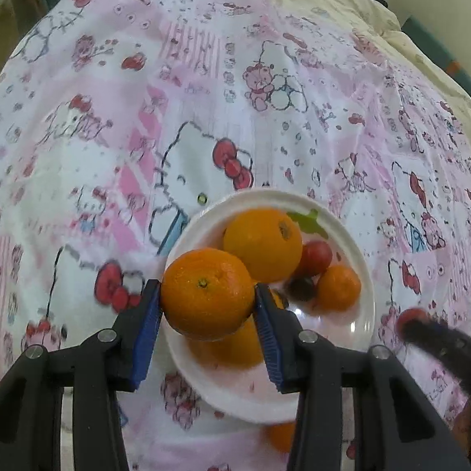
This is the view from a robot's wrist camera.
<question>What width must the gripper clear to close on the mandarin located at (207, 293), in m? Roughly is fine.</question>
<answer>about 0.04 m</answer>
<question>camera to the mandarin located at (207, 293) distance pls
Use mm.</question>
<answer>about 102 mm</answer>
